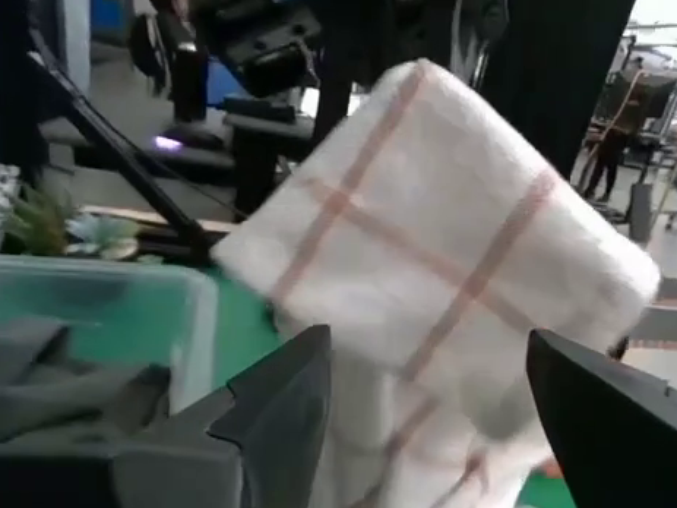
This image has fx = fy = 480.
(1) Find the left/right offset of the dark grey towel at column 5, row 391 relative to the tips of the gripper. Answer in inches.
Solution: left: 9.1
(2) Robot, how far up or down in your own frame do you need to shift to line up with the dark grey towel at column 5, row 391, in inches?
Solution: down: 4.2
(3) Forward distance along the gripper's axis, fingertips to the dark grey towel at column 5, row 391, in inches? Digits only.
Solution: 5.1
